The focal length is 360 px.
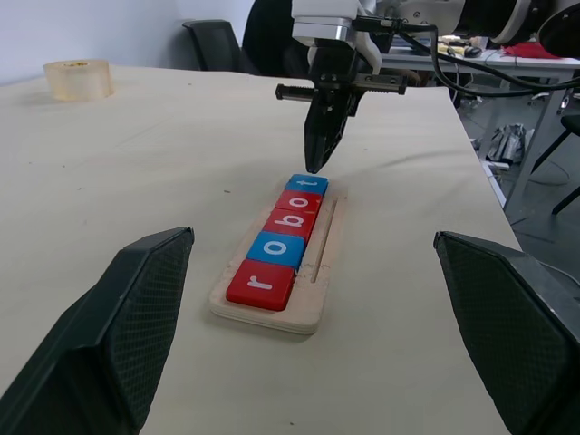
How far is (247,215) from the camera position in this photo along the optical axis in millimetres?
294

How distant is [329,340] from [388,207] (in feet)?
0.503

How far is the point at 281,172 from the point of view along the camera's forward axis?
35.8cm

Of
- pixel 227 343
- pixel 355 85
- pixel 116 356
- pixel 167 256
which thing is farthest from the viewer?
pixel 355 85

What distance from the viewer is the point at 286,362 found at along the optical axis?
0.584 feet

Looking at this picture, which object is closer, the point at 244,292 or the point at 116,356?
the point at 116,356

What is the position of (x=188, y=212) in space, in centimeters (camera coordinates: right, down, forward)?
(-8.3, -0.6, 29.5)

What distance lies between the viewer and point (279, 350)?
0.604 ft

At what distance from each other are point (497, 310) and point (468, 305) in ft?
0.036

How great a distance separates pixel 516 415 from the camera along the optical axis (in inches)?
2.64

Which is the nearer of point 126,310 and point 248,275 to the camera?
point 126,310

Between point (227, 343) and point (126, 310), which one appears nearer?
point (126, 310)

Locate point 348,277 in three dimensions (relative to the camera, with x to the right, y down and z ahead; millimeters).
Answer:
(38, 37, 231)

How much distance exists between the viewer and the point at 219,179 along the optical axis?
34.5cm

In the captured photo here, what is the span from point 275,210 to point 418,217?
0.121 m

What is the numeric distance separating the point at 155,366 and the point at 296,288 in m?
0.140

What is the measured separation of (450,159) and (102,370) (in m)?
0.417

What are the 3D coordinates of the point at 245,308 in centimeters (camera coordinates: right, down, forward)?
(-2.5, 4.9, 19.7)

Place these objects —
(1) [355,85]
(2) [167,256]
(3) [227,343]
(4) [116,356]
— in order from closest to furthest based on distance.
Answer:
(4) [116,356], (2) [167,256], (3) [227,343], (1) [355,85]

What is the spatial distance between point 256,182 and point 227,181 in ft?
0.091

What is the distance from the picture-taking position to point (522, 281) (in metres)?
0.068

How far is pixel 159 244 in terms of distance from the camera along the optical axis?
0.080m

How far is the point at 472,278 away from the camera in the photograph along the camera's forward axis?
8.3cm
